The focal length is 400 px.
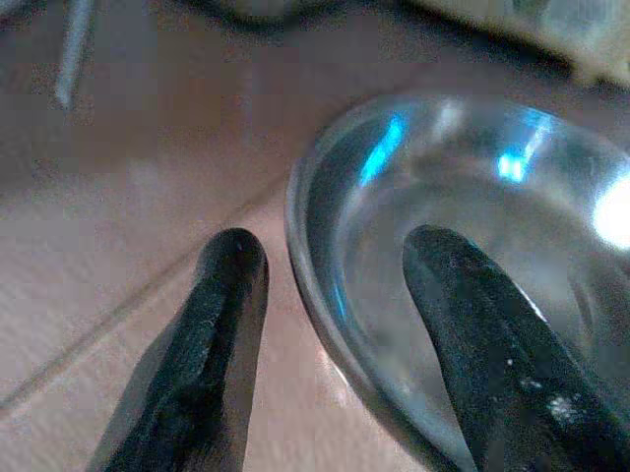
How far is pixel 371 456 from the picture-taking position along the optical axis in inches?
4.32

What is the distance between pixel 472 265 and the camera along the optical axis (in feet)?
0.26

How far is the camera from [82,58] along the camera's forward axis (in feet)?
0.67

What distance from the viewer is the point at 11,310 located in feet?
0.40

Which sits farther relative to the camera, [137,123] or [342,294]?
[137,123]

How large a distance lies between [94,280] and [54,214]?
0.04 m

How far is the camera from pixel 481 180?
191 millimetres

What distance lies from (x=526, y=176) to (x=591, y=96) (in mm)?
130

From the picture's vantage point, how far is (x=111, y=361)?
117 millimetres

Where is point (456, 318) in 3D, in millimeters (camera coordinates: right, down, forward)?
(26, 16, 74)

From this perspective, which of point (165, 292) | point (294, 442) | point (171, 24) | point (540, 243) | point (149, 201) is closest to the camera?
point (294, 442)

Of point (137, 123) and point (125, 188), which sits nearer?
point (125, 188)

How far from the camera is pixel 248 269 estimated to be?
0.274 ft

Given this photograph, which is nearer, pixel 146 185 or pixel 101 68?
pixel 146 185

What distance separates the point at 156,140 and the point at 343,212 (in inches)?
3.54

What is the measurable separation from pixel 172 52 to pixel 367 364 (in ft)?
0.65

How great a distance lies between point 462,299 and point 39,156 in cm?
17.1

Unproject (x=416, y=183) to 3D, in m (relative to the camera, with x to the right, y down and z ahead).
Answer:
(0.044, -0.023, 0.181)

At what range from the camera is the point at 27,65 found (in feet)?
0.63

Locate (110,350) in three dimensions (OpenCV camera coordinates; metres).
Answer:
(-0.062, 0.035, 0.118)

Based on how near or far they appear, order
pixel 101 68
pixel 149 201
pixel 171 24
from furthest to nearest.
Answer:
pixel 171 24
pixel 101 68
pixel 149 201

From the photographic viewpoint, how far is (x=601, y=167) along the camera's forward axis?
0.18 m

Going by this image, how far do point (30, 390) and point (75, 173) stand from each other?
86 mm
